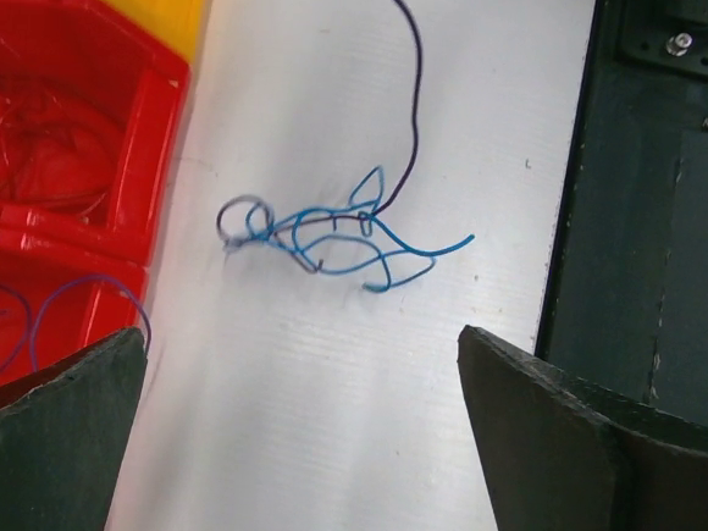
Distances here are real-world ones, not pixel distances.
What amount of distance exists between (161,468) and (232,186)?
0.17 meters

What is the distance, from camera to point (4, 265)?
0.24 metres

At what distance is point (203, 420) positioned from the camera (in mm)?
287

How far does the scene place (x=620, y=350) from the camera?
1.054 ft

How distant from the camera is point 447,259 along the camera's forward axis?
0.32m

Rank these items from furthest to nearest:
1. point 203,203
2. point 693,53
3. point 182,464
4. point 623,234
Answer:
point 693,53 → point 623,234 → point 203,203 → point 182,464

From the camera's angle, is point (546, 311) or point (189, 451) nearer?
point (189, 451)

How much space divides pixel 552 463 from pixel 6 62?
34.6 centimetres

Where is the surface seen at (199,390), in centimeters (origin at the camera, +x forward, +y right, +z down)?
(29.0, -8.7, 7.0)

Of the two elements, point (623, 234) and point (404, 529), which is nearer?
point (404, 529)

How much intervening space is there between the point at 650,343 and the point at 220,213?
26.6 cm

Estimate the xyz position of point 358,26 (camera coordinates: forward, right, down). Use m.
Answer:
(0.350, 0.002, -0.156)

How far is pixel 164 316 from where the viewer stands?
0.30m

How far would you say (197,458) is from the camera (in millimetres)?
282

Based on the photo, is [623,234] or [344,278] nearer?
[344,278]

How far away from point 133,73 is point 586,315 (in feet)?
0.98

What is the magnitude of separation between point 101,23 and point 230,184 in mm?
108

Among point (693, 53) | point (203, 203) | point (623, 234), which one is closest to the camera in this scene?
point (203, 203)

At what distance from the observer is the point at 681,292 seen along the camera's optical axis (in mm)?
334

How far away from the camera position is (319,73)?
340 mm

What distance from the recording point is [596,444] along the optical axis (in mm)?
82

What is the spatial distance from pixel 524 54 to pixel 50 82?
302 millimetres

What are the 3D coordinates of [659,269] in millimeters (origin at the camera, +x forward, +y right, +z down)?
(335, 185, 2)
